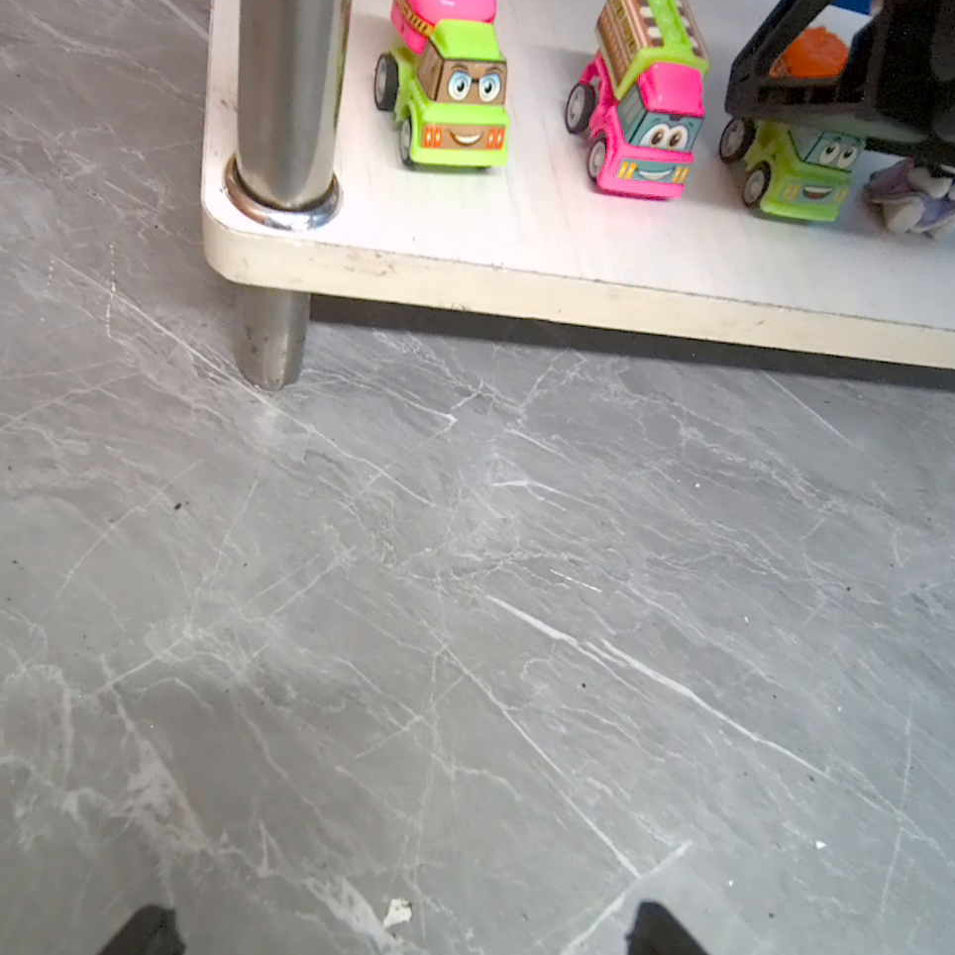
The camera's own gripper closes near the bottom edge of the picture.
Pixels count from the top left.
Advance the TCP 7 centimeters along its approach direction: would it remain short of the pink truck located at (636, 100)? (Y/N) Answer: Y.
If I want the fingers aimed exactly at the pink truck located at (636, 100), how do I shift them without going forward in cm? Answer: 6.7 centimeters right, 11.3 centimeters up.
